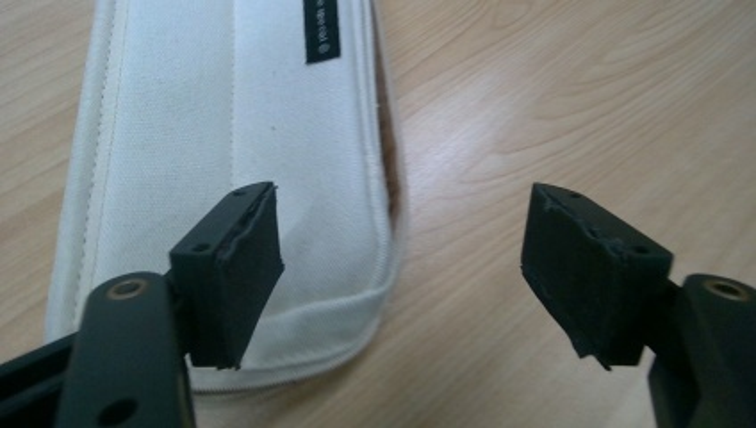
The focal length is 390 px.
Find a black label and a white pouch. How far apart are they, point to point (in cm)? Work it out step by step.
Black label: pixel (327, 45), depth ≈ 18.5 cm
White pouch: pixel (213, 115), depth ≈ 17.0 cm
Difference in the image plane ≈ 6.1 cm
Depth difference = 18.5 − 17.0 = 1.5 cm
Total distance = √(difference in the image plane² + depth difference²) = √(6.1² + 1.5²) = 6.3 cm
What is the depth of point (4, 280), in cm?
14.1
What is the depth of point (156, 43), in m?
0.176
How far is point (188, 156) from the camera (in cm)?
16.3
